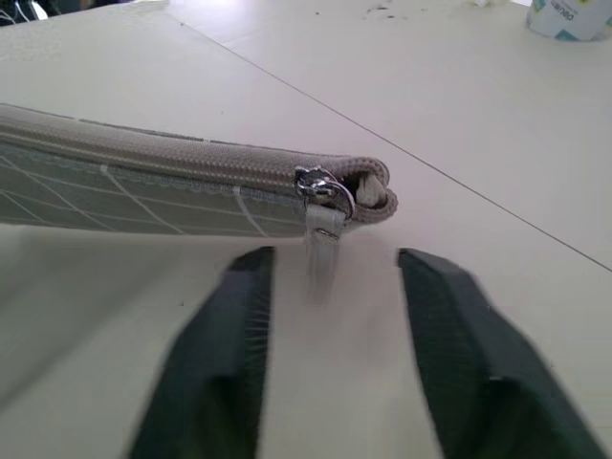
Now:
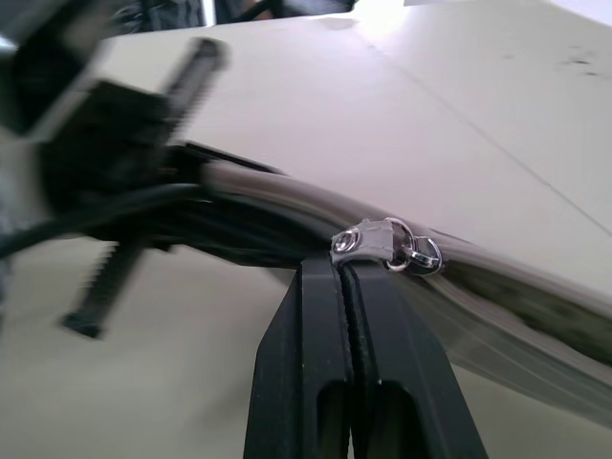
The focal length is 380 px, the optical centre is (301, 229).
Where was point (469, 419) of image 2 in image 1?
on the gripper
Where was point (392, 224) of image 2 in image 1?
moved
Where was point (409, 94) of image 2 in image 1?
[216, 60]
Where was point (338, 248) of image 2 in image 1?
moved
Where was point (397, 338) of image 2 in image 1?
on the gripper
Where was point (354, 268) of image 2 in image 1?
on the gripper
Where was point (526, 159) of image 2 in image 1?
[325, 99]
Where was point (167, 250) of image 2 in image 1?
out of view
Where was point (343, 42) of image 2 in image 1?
[153, 24]
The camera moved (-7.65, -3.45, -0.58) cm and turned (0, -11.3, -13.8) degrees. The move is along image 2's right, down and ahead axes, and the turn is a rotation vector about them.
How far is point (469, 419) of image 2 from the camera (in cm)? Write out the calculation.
Same point in image 1: it moves with the camera, so can't triangulate
Depth ≈ 5.7 cm
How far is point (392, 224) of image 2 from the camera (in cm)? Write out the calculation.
Same point in image 1: it moved, so can't triangulate
Depth ≈ 9.8 cm
